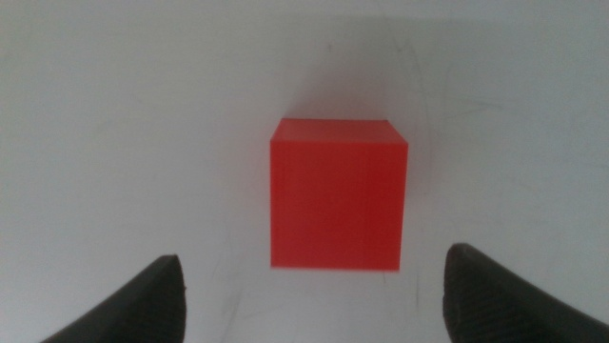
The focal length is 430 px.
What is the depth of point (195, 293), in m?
0.226
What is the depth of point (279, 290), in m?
0.225
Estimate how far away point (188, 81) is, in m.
0.196
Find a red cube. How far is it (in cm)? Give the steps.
Position in the image: (337, 157)
Edges: (271, 193), (404, 195)
Size in the image = sqrt((404 - 271)**2 + (195 - 193)**2) = 133 px
True size ~ 4.8 cm
Distance from the camera = focal length * true size / size in the image = 430 * 4.8 / 133 = 15.5 cm
